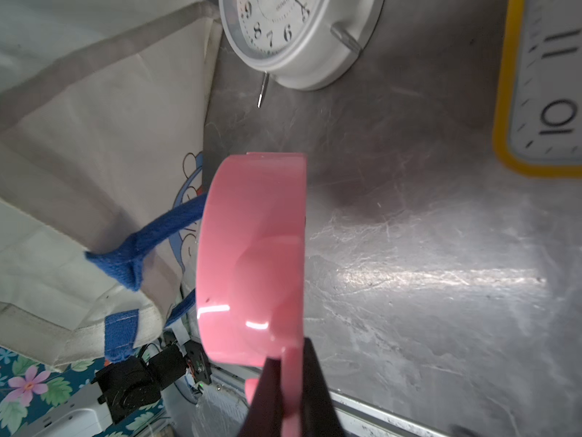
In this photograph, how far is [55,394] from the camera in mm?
606

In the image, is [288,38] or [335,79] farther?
[335,79]

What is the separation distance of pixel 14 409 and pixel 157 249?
0.767m

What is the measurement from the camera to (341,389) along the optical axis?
263 millimetres

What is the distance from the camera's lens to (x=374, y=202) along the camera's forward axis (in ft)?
0.636

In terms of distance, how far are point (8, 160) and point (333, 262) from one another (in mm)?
220

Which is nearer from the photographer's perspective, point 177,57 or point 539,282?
point 539,282

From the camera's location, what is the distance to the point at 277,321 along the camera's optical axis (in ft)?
0.239

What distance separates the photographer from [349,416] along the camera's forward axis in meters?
0.261

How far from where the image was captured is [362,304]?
223 mm

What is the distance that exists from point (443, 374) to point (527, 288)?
8.7 cm

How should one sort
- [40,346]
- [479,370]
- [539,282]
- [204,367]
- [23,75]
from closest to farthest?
[23,75] < [539,282] < [479,370] < [40,346] < [204,367]

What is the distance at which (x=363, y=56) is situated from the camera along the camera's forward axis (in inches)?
6.93

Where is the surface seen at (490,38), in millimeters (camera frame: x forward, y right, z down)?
(134, 108, -92)

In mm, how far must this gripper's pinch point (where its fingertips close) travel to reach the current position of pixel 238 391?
394

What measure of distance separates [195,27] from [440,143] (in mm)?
228

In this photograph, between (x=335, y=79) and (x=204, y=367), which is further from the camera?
(x=204, y=367)

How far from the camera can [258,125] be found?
10.06 inches

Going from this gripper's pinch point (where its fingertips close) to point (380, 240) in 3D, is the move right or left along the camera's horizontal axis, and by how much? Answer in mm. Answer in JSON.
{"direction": "right", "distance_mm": 73}

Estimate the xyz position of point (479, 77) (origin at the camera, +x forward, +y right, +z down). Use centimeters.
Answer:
(14.0, 10.7, -7.5)

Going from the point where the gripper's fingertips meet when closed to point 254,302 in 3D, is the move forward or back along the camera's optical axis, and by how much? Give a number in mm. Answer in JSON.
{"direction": "back", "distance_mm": 21}

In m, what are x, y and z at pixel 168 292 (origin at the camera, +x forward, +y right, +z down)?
(0.183, -0.093, 0.052)

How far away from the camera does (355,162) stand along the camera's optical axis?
19.6cm

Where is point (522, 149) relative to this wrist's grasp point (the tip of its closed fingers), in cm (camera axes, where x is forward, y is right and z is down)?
(1.9, 10.9, -7.9)

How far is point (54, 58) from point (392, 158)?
0.695ft

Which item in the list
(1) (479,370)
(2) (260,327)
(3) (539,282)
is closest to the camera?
(2) (260,327)

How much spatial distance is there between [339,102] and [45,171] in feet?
0.624
